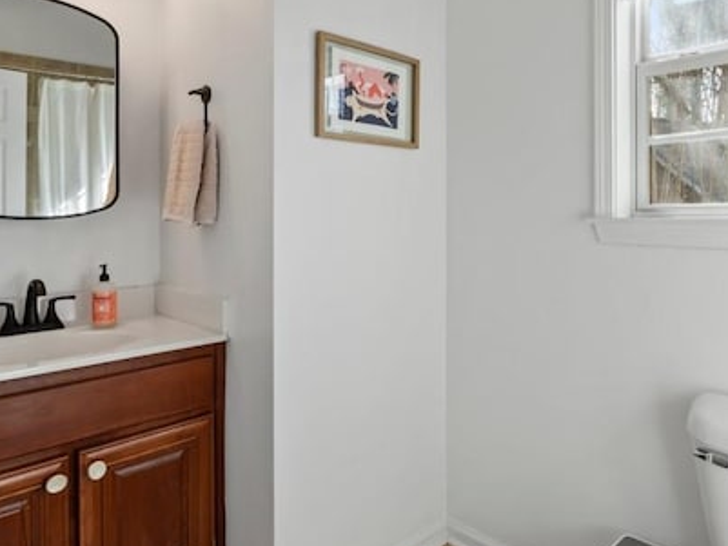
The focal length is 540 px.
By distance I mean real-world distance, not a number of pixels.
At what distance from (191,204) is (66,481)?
0.79 meters

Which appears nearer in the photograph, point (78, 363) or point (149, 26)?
point (78, 363)

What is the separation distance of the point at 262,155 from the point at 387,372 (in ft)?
2.69

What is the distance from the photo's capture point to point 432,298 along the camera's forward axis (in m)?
1.98

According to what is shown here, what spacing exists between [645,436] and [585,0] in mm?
1292

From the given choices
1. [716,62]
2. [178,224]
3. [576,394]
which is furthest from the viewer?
[178,224]

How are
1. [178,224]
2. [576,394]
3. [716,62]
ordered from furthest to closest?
[178,224] → [576,394] → [716,62]

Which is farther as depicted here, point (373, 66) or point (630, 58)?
point (373, 66)

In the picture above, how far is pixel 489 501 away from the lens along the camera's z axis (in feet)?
6.32

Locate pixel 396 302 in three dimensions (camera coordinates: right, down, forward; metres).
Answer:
(0.12, 0.10, 1.86)

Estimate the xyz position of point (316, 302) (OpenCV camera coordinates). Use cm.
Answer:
(-13, 8, 164)

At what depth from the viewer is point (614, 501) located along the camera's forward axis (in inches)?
61.0

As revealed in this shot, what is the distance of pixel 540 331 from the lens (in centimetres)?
171

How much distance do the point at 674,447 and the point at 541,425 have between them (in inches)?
16.9

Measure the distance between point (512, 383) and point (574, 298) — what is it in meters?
0.39

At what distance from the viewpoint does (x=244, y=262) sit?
165cm

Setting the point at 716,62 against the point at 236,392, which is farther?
the point at 236,392

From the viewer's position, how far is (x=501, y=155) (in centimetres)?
177

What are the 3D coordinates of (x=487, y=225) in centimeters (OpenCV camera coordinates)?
(44, -17, 184)

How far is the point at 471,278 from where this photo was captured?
1.92 m

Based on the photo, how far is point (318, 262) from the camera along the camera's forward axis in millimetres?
1630

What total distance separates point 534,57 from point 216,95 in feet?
3.33

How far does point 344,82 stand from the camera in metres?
1.63
